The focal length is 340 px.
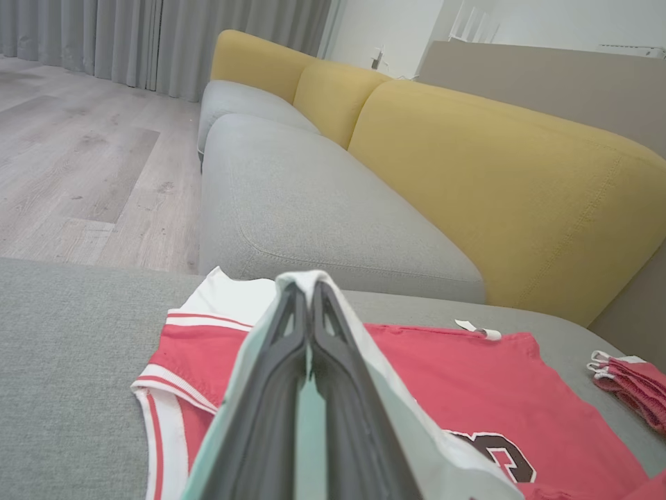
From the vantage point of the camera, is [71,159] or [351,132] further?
[351,132]

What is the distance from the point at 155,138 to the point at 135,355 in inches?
79.29

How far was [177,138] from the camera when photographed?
2038mm

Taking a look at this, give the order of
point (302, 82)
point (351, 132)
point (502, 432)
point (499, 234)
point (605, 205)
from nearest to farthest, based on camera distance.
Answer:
point (502, 432) → point (605, 205) → point (499, 234) → point (351, 132) → point (302, 82)

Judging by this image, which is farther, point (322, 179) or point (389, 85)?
point (389, 85)

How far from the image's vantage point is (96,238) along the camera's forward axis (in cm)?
94.0

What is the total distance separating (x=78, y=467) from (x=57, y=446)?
0.018 m

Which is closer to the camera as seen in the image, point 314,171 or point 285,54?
point 314,171

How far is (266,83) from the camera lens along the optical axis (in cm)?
250.8

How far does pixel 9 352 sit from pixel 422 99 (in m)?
1.259

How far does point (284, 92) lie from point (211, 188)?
2.026m

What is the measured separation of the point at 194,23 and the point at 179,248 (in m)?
2.821

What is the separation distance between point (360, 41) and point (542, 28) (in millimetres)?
1336

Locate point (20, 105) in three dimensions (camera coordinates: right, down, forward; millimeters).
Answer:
(-1663, -776, 1650)

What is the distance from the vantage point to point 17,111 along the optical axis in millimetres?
1572

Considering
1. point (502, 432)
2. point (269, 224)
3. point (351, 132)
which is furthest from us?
point (351, 132)

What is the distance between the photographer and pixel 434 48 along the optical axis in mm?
1684

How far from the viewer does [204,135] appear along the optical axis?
1558mm

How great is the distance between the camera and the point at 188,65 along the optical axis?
120.14 inches

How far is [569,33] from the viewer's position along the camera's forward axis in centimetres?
134.2

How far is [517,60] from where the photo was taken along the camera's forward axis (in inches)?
48.56

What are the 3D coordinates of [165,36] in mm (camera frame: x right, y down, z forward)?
(-1464, -1875, 2881)

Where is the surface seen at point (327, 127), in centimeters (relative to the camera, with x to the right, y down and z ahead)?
(-3.4, -66.0, 185.5)
